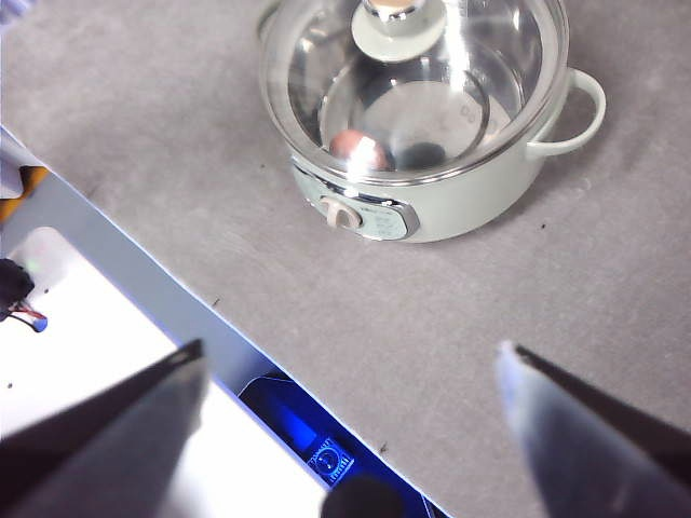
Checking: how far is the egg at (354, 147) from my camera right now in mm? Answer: 460 mm
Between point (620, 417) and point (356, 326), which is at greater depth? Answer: point (356, 326)
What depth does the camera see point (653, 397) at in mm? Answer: 393 mm
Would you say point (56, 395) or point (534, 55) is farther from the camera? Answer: point (56, 395)
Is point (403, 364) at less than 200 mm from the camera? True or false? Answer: false
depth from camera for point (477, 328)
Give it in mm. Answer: 439 mm
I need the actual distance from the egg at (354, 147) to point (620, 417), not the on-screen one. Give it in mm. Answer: 396 mm
